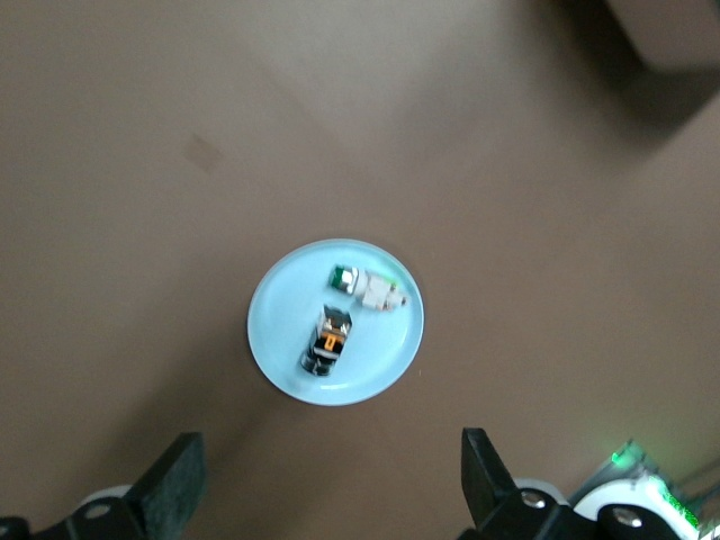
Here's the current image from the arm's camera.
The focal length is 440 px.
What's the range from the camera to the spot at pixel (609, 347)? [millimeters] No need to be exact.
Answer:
542
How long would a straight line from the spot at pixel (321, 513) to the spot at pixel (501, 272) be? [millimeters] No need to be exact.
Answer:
365
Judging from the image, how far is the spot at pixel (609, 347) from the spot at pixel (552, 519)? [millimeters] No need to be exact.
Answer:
518
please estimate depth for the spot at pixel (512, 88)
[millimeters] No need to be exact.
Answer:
435
